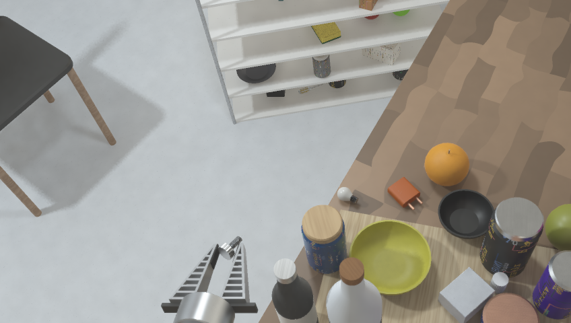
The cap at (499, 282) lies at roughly 1.013 m from the camera.
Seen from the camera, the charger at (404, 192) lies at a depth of 1.140 m.
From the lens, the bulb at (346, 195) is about 1.145 m away.
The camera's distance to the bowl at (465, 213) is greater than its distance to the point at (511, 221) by 0.175 m.
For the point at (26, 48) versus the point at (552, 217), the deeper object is the point at (26, 48).
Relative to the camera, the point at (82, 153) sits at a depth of 2.439 m.
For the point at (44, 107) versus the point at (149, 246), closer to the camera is the point at (149, 246).
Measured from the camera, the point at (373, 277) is 1.070 m away.
